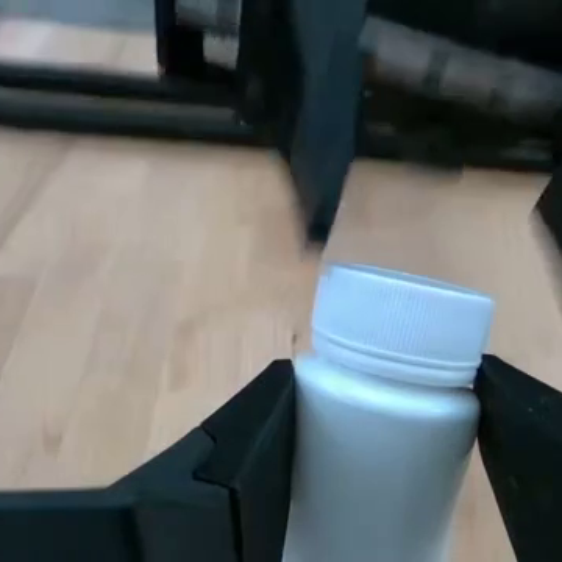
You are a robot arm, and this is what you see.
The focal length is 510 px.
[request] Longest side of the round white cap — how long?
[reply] 0.032 m
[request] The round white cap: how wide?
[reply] 0.018 m
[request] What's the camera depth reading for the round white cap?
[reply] 0.086 m
